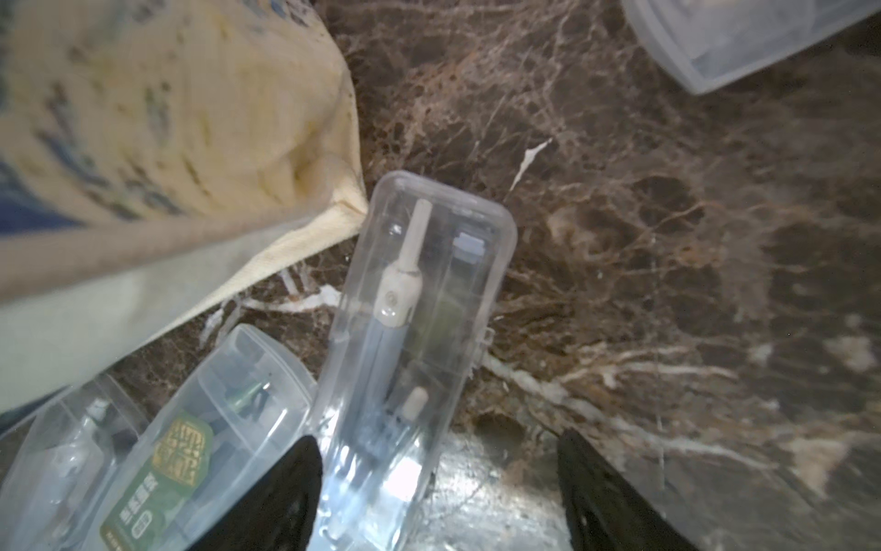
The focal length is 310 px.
fingertip distance (the case near column 405, row 267): 2.1 in
three-part end effector move to the marble: 2.8 in to the right, then 1.4 in up, then 0.5 in forward
